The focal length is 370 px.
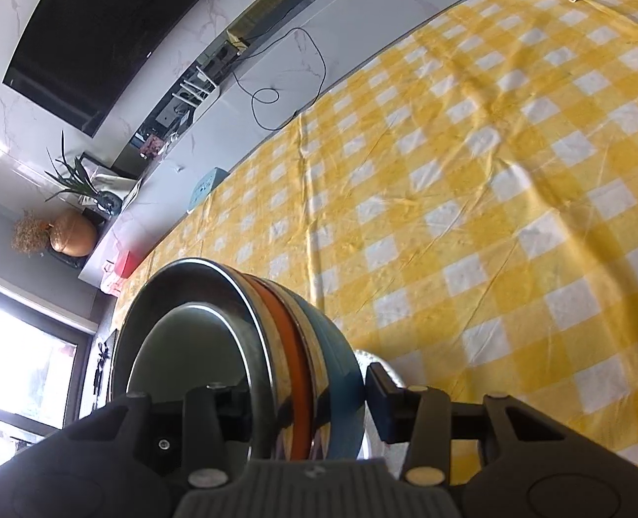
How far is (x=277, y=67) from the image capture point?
1342 millimetres

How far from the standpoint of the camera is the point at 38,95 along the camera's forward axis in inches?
51.72

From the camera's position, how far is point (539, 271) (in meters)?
0.20

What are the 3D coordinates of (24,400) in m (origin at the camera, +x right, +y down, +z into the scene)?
(-2.016, 0.920, 1.782)

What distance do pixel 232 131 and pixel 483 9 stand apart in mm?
1331

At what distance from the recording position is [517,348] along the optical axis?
194 millimetres

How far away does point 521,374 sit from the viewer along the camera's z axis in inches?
7.27

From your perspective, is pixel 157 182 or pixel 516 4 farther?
pixel 157 182

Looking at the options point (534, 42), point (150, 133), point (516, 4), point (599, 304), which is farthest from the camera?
point (150, 133)

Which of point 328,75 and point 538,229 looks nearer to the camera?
point 538,229

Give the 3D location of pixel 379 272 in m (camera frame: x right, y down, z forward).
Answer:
(0.049, 0.011, 0.297)

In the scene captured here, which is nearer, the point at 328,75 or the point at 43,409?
the point at 328,75

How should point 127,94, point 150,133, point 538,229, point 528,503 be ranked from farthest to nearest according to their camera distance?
point 150,133 → point 127,94 → point 538,229 → point 528,503

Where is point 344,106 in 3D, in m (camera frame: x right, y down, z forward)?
(0.033, -0.204, 0.465)

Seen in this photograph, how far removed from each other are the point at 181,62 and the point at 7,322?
2089 millimetres

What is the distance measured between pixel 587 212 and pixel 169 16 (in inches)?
64.57

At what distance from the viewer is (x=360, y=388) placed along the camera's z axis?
130 mm

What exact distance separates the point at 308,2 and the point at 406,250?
151.9cm

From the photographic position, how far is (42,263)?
6.791 feet

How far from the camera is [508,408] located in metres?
0.08

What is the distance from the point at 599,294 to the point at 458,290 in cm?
9.9

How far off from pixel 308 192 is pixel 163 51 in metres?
1.51

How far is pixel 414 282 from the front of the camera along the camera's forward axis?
269mm
